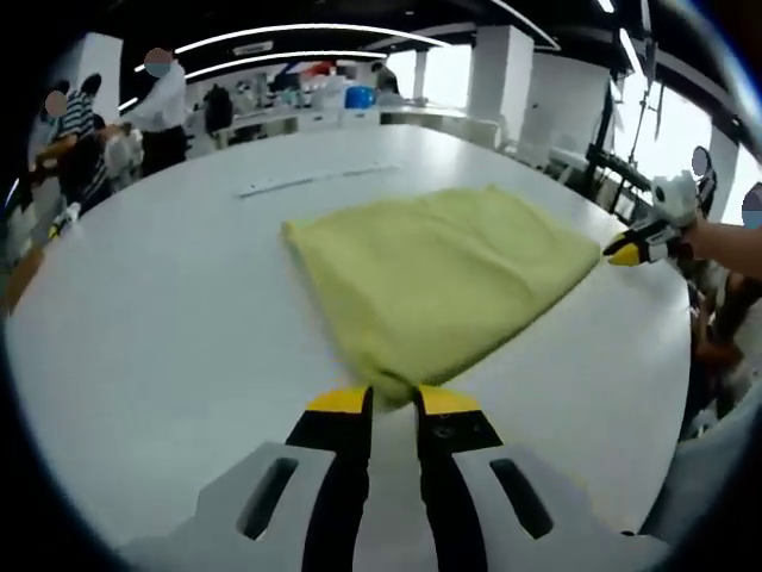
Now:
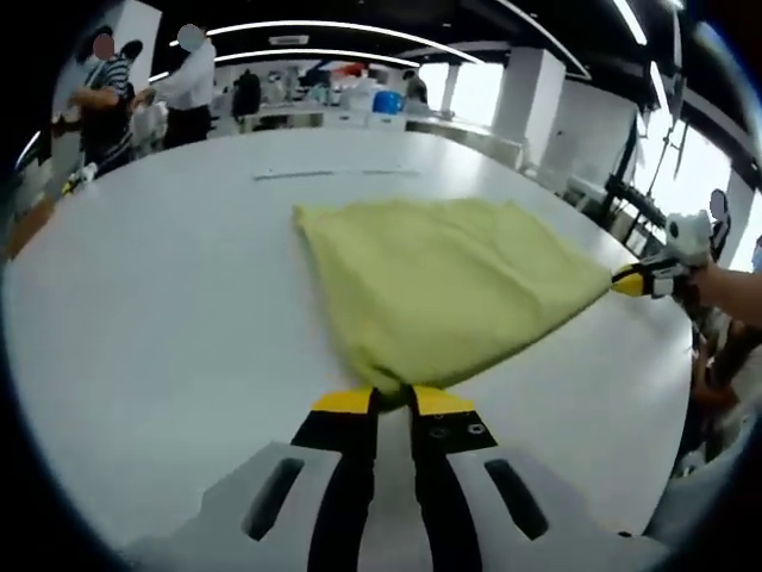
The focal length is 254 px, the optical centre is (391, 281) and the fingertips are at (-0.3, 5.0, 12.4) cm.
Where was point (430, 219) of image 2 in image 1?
[414, 215]
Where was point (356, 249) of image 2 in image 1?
[346, 256]
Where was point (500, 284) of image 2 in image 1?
[489, 272]
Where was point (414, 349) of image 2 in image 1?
[413, 349]
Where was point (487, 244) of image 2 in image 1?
[473, 233]
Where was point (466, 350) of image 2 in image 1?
[461, 344]
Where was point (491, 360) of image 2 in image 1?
[485, 350]
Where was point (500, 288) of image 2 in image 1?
[489, 277]
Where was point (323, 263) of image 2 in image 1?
[316, 276]
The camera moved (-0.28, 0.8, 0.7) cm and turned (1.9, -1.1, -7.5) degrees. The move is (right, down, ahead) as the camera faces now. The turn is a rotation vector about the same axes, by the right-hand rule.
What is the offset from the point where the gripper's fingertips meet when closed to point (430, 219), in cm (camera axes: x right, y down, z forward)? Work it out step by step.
Same point in image 1: (414, 215)
Lens distortion: too large to triangulate
Depth by eye ≈ 26.1 cm
Right of the camera ≈ 4.1 cm
Down from the camera ≈ -6.5 cm
Offset = (right, down, depth) - fingertips = (4.1, -6.5, 26.1) - (-0.3, 5.0, 12.4) = (4.4, -11.5, 13.7) cm
Between the fingers? no
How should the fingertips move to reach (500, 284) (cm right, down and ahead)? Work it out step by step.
Same point in image 1: (489, 272)
Lens distortion: small
With the camera's turn undone = (489, 272) rotated by (-1.9, 1.1, 7.5) degrees = (494, 294)
Disparity in y = 294 - 284 = 10 px
Pixels from centre = 294 - 281 = 13 px
Depth = (focal length · move down - pixels from centre · move ahead) / disparity = (254 · 0.8 - 13 · 0.7) / 10 = (203.2 - 9.1) / 10 = 194.1 / 10 = 19.4 cm
Right of the camera ≈ 9.0 cm
Down from the camera ≈ 0.2 cm
Offset = (right, down, depth) - fingertips = (9.0, 0.2, 19.4) - (-0.3, 5.0, 12.4) = (9.3, -4.8, 7.0) cm
Between the fingers? no
